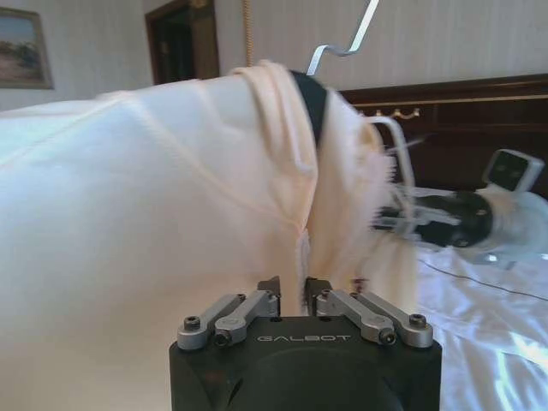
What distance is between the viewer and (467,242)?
0.381 metres

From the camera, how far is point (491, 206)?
1.279 ft

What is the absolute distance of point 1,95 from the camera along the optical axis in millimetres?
2816

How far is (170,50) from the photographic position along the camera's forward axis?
3444mm

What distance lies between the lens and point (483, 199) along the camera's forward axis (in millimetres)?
393

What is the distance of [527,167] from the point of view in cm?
38.1
